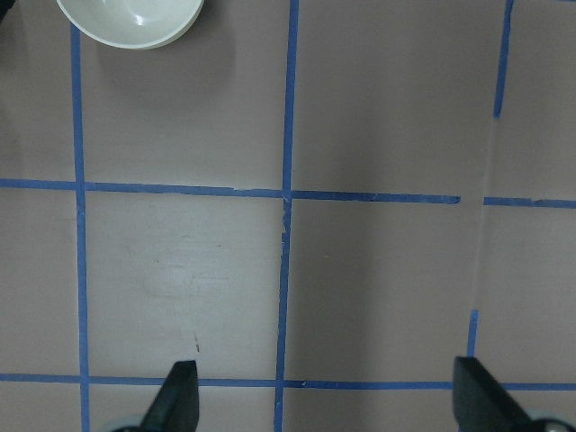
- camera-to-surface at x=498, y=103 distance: 19.1 inches
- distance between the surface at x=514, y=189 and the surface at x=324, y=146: 9.3 inches
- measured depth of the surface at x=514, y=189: 19.9 inches
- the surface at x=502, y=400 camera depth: 4.5 inches
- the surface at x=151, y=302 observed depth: 20.2 inches
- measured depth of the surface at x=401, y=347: 21.1 inches
